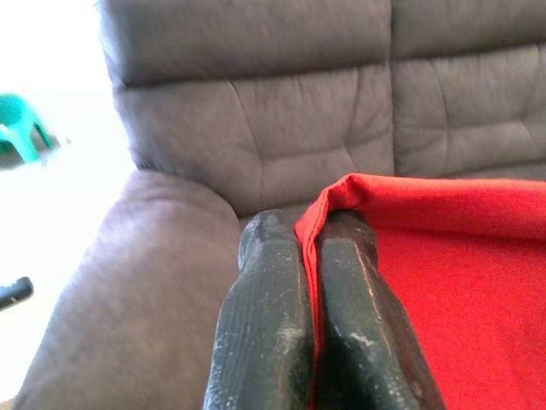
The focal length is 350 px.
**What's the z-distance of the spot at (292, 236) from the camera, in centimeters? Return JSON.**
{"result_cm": 7.1}

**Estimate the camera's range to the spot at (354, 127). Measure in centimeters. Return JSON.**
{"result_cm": 85.9}

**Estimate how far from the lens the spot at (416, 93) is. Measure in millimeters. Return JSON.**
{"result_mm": 884}

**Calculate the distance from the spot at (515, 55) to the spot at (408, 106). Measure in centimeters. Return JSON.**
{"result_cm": 32.7}

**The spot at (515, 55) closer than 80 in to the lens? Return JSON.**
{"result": true}

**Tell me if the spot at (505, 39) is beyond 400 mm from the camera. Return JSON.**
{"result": true}

